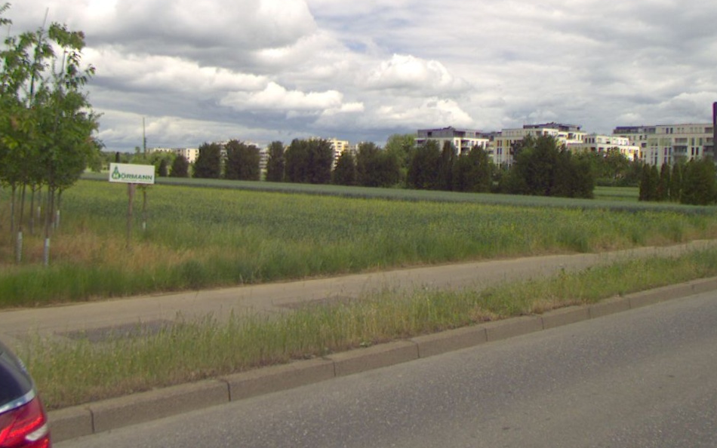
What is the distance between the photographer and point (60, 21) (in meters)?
17.0

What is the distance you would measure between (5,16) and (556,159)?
174 feet

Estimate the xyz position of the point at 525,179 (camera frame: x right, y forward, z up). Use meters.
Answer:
(13.98, 65.07, 3.75)

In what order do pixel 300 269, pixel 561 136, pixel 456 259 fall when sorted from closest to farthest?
1. pixel 300 269
2. pixel 456 259
3. pixel 561 136

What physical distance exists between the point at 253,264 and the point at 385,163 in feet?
208

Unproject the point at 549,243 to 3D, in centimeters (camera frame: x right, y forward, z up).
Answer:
(571, 2354, -56)

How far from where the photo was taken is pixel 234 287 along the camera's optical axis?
13984 millimetres

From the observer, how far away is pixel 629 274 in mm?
10546

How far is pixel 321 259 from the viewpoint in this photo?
16.6 meters

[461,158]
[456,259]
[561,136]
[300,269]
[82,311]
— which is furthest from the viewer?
[461,158]

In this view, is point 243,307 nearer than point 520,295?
No

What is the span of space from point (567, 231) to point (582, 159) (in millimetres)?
40523

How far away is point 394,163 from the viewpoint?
78.0m

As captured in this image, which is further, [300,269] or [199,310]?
[300,269]

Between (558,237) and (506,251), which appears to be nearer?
(506,251)

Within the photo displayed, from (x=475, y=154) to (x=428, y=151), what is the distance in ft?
17.7

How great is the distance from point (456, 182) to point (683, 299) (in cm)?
6200

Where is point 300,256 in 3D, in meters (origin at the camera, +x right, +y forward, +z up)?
(-1.26, 16.00, -0.65)

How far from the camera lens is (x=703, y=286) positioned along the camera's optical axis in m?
11.0

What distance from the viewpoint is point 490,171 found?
7043 centimetres

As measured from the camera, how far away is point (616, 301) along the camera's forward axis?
361 inches

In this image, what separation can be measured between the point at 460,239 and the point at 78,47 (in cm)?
1088

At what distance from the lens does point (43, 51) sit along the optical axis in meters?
15.9
